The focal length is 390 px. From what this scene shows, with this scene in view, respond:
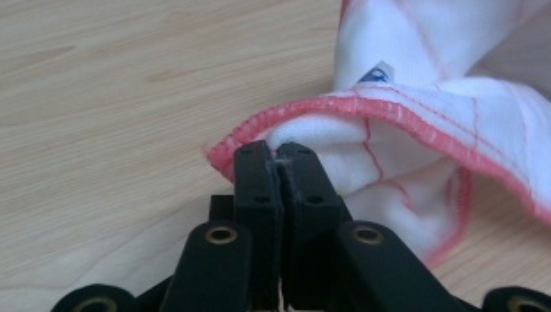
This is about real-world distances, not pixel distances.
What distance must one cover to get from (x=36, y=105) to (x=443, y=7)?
0.216 metres

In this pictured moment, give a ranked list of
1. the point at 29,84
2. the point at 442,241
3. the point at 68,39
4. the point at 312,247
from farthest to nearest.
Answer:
1. the point at 68,39
2. the point at 29,84
3. the point at 442,241
4. the point at 312,247

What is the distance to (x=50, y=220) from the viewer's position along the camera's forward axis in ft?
0.550

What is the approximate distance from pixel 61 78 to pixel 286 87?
0.453ft

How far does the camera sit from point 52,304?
0.477 feet

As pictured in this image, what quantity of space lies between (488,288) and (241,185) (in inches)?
5.27

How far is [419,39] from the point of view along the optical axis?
172 millimetres

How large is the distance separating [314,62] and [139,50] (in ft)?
0.376

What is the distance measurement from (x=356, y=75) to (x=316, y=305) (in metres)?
0.104

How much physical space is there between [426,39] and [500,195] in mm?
84

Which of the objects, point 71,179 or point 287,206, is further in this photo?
point 71,179

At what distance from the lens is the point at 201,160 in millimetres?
196

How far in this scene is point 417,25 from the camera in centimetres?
17.3

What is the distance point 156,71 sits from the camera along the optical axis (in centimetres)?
23.4

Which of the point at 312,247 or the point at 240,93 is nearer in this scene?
the point at 312,247

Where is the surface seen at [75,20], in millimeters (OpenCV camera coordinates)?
(-143, -97, 262)

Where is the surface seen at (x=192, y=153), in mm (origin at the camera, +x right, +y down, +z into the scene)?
(-44, -1, 198)

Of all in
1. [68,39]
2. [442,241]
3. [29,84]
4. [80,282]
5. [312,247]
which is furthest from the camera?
[68,39]

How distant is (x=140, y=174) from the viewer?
0.614 ft

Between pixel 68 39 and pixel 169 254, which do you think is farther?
pixel 68 39

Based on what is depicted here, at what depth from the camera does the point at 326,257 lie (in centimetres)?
8.0

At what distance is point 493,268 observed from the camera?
173 mm

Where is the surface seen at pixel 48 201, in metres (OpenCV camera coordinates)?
(-0.109, 0.022, 0.173)
